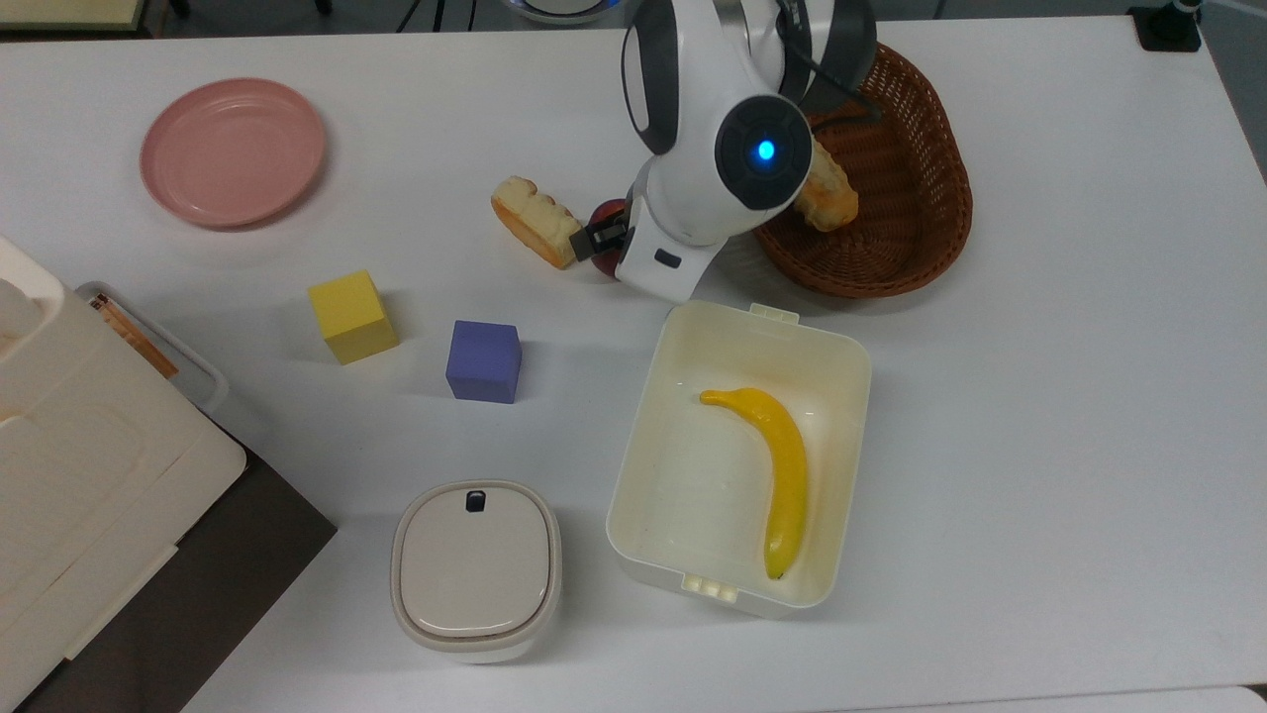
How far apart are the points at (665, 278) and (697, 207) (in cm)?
10.9
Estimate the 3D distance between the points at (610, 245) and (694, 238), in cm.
17.1
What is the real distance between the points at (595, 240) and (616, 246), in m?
0.045
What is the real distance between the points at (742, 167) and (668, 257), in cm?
14.5
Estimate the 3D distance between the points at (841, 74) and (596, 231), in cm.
25.8
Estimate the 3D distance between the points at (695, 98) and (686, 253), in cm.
14.7
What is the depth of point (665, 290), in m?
0.707
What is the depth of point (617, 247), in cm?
82.9
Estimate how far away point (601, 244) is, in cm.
78.8
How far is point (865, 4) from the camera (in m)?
0.623
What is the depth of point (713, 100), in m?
0.571
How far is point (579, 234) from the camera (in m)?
0.810
